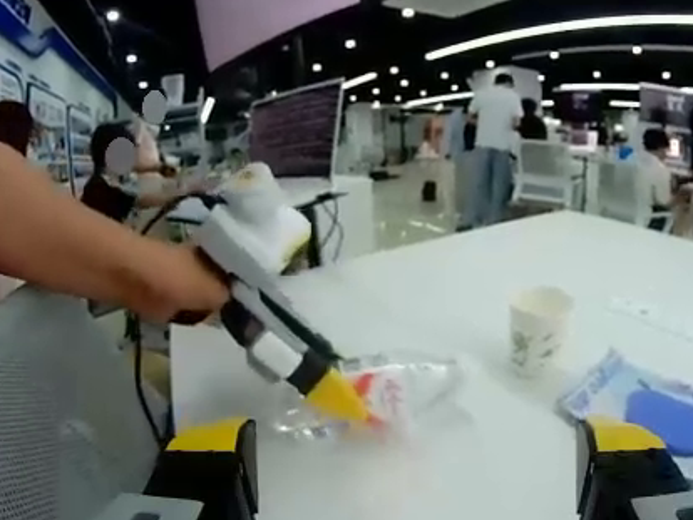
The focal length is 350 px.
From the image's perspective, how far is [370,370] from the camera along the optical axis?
0.865ft

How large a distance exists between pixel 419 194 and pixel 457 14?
99.83 inches

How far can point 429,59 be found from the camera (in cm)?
471.3

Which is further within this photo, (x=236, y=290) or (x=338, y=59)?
(x=338, y=59)

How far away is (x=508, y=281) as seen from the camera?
0.545 m

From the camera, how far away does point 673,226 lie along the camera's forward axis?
1.702 metres

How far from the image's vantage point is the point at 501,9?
3.221 m

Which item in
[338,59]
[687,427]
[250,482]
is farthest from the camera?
[338,59]

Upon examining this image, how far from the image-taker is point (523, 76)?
15.347 feet

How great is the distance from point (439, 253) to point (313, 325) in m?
0.355

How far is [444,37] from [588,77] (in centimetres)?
250.8

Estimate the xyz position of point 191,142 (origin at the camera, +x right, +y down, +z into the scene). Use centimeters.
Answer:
(-218.7, -158.5, 439.4)

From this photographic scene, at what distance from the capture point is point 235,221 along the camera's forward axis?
0.240 meters

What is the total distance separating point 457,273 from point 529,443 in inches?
15.62

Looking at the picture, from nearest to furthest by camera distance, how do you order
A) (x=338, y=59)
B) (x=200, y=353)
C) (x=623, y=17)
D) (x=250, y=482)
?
1. (x=250, y=482)
2. (x=200, y=353)
3. (x=623, y=17)
4. (x=338, y=59)

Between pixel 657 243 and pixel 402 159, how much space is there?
4829 mm

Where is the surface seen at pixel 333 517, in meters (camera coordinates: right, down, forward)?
(-0.018, 0.181, 0.204)

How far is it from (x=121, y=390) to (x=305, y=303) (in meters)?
0.325

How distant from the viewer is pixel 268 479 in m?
0.243

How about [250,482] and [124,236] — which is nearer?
[250,482]

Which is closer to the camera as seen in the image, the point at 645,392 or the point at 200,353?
the point at 645,392

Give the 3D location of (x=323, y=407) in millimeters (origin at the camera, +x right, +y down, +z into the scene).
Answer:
(-18, 100, 229)

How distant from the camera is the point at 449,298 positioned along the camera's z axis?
52.0 centimetres
